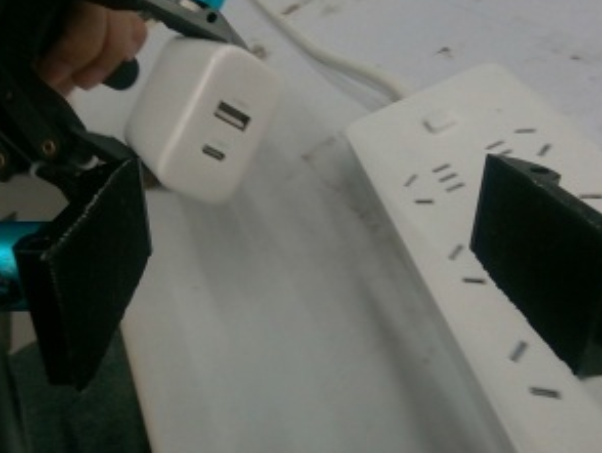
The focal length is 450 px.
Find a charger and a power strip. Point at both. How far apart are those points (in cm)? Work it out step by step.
Charger: at (201, 130), depth ≈ 13.3 cm
Power strip: at (435, 218), depth ≈ 18.6 cm
Difference in the image plane ≈ 9.3 cm
Depth difference = 18.6 − 13.3 = 5.3 cm
Distance = √(difference in the image plane² + depth difference²) = √(9.3² + 5.3²) = 10.7 cm
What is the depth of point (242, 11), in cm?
43.8
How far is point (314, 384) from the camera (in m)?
0.192
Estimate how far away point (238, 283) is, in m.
0.239
